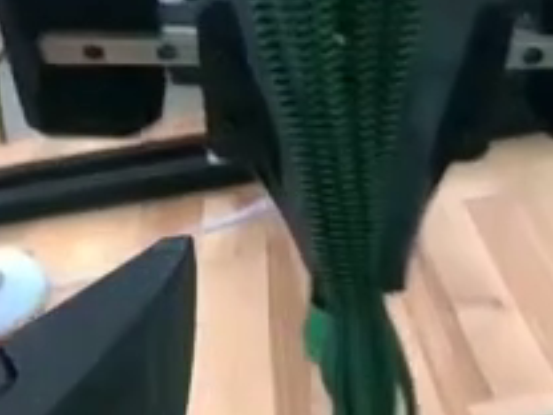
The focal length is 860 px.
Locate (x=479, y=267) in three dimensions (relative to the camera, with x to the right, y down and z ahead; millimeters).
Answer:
(116, 33, 489)

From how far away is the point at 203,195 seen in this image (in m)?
0.638

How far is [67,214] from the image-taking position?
2.133 ft

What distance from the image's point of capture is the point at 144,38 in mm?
232

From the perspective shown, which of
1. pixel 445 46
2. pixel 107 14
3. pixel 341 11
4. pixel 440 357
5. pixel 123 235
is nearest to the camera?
pixel 341 11

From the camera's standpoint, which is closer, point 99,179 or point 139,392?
point 139,392

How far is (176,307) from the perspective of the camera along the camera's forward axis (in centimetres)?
9.4

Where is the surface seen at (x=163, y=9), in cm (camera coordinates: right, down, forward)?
(-3.2, -5.6, 24.2)

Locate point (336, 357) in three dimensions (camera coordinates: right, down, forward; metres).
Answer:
(0.013, 0.031, 0.182)

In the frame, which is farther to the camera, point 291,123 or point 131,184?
point 131,184

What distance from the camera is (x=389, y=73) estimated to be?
144mm

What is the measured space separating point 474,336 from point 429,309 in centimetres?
3.5

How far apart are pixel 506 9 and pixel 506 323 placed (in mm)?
262

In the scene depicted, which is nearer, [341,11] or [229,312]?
[341,11]

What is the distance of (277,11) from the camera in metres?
0.136

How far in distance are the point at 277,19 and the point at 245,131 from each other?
0.093 m

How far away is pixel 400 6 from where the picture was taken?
0.443 feet

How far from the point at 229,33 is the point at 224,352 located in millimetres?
277

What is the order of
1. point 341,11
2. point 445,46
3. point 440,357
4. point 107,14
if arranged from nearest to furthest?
1. point 341,11
2. point 445,46
3. point 107,14
4. point 440,357

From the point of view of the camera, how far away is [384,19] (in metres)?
0.136

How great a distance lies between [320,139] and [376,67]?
0.056 ft

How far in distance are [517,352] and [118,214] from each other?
32.3 cm

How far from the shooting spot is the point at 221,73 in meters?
0.223
